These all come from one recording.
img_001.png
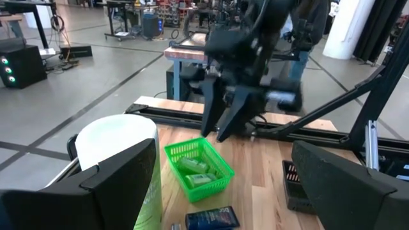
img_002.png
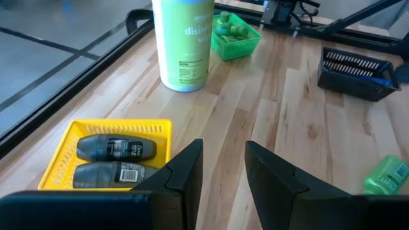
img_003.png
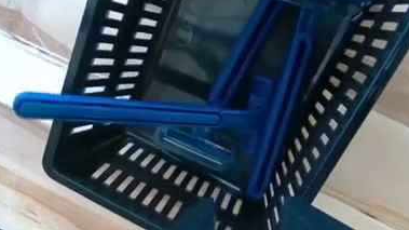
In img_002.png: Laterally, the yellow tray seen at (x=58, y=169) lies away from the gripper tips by 20.5 cm left.
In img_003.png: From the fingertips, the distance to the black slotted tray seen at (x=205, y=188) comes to 8.3 cm.
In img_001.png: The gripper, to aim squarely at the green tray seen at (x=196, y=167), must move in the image down.
